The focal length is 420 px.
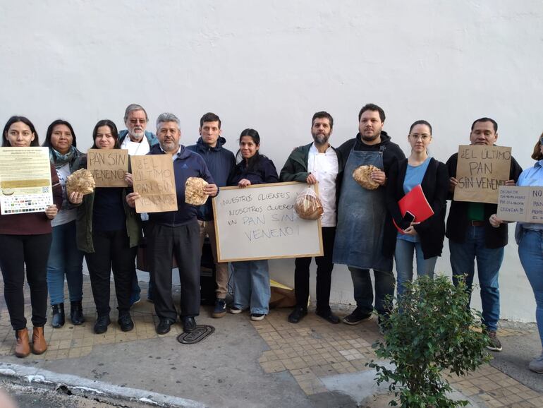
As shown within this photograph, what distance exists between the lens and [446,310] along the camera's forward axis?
2.63 metres

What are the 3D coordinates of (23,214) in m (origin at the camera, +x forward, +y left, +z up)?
(3.67, 2.14, -0.09)

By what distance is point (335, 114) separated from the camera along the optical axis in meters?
5.01

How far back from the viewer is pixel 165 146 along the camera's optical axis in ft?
13.8

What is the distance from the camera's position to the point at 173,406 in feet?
9.99

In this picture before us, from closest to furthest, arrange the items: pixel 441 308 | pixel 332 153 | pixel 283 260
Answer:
pixel 441 308, pixel 332 153, pixel 283 260

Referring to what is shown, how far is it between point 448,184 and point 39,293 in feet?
12.8

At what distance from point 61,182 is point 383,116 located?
10.7 feet

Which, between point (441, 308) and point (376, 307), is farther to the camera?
point (376, 307)

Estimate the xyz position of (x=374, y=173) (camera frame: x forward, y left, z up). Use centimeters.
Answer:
(419, -101, 30)

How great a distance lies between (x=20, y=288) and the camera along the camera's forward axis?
12.4 feet

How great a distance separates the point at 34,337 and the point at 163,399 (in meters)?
1.58

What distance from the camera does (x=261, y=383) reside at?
11.2 feet

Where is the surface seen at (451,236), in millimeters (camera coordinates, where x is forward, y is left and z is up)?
(4074, -1729, -315)

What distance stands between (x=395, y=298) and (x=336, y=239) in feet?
5.35

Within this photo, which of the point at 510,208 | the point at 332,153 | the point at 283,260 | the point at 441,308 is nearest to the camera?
the point at 441,308

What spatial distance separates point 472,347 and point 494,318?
176 centimetres

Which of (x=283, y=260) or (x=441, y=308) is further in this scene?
(x=283, y=260)

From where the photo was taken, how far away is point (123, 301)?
4.43 meters

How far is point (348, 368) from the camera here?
365cm

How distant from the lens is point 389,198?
163 inches

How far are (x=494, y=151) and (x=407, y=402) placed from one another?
94.8 inches

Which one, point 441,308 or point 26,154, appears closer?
point 441,308
